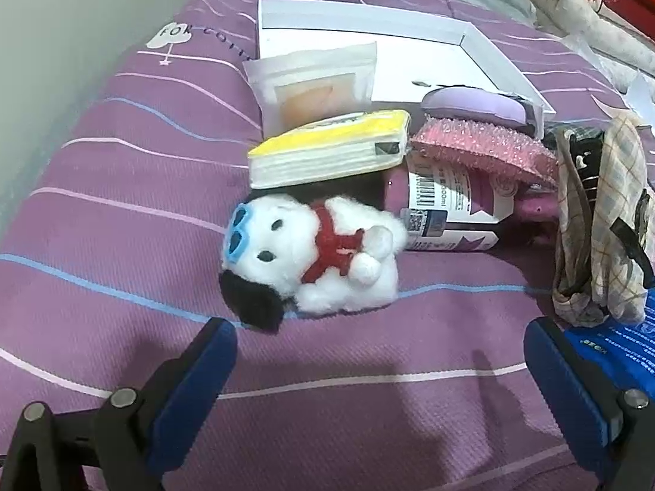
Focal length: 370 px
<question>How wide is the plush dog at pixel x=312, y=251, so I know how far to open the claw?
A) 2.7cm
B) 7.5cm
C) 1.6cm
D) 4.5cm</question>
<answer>D</answer>
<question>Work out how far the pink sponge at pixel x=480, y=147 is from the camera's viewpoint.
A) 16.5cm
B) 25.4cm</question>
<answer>A</answer>
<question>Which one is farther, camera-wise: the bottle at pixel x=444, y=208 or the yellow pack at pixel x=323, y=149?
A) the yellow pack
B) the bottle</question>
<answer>B</answer>
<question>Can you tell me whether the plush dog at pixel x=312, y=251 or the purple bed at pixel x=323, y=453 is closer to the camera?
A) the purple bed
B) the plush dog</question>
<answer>A</answer>
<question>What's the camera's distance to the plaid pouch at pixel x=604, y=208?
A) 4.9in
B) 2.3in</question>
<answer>A</answer>
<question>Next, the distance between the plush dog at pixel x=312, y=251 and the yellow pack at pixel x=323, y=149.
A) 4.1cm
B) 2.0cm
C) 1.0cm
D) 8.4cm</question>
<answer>A</answer>
